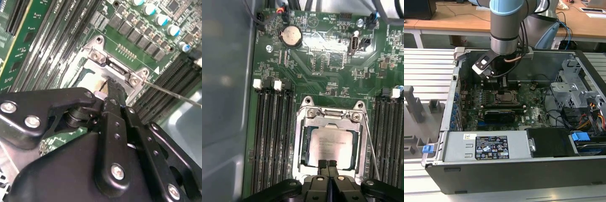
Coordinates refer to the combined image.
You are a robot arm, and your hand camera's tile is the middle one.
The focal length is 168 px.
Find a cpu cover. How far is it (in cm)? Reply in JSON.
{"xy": [327, 124], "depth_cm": 17.1}
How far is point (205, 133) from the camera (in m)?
0.117
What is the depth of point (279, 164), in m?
0.177
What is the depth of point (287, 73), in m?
0.179
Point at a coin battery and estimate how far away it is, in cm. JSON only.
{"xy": [291, 35], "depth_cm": 17.2}
